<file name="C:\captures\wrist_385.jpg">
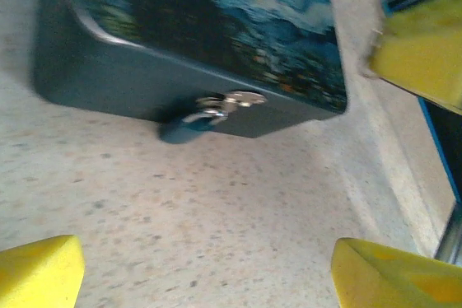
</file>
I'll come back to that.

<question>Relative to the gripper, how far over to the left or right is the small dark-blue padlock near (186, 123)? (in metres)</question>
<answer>Left by 0.012 m.</answer>
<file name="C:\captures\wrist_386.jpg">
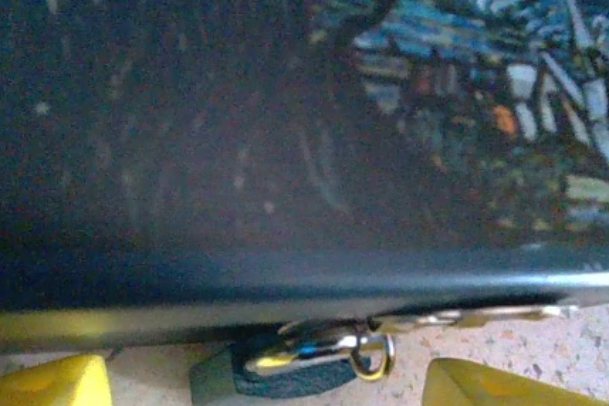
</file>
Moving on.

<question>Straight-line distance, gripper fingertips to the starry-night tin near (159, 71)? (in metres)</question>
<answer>About 0.070 m.</answer>
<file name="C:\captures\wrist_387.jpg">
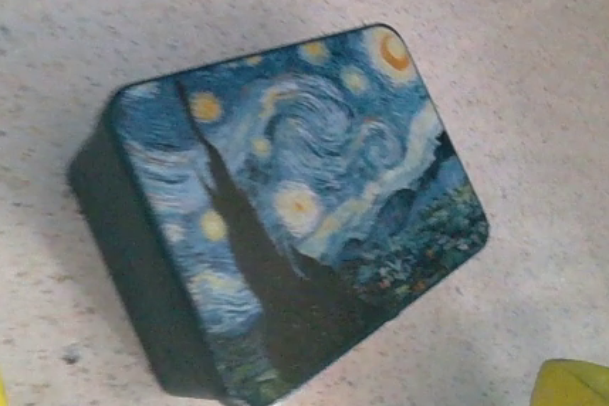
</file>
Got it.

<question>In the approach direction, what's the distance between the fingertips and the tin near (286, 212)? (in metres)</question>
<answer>About 0.127 m.</answer>
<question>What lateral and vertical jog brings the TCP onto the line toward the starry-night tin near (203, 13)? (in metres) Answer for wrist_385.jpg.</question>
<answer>Left by 0.003 m / up by 0.057 m.</answer>
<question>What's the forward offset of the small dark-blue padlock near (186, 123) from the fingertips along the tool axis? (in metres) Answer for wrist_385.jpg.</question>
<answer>About 0.095 m.</answer>
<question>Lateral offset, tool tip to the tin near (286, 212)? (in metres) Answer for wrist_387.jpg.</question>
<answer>Right by 0.008 m.</answer>
